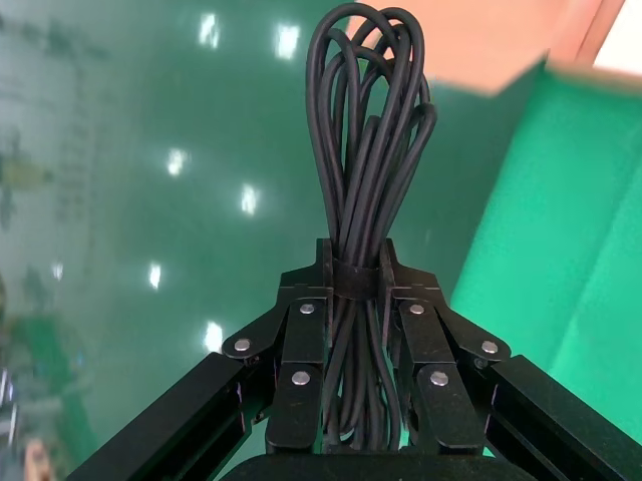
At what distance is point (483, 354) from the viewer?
0.104 meters

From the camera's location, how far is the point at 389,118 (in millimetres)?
142

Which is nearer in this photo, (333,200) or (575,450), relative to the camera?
(575,450)

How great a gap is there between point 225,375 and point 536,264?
39.3cm

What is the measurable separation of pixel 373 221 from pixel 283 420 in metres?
0.083

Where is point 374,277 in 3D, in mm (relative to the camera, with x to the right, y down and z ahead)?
(19, 13, 153)

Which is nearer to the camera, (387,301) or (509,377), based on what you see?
(509,377)

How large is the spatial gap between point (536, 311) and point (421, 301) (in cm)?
34.8

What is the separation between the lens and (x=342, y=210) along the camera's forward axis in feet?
0.509

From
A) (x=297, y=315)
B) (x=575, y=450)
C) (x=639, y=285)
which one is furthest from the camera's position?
(x=639, y=285)

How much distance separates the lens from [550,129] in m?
0.403

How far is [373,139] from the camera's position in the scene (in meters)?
0.146

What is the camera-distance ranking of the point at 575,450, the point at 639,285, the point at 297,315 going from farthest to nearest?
the point at 639,285
the point at 297,315
the point at 575,450

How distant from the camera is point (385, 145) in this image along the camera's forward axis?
0.471ft

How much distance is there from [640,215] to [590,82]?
0.410ft

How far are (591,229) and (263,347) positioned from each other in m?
0.379

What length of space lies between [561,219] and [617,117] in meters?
0.098

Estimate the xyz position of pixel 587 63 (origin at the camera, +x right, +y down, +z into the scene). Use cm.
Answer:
(23.7, -15.8, 38.1)

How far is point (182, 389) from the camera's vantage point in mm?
92

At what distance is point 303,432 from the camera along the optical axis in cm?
8.0

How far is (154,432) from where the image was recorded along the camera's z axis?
3.19 inches

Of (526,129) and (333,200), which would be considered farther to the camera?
(526,129)

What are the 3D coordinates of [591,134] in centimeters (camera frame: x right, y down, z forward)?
(24.0, -9.4, 38.1)
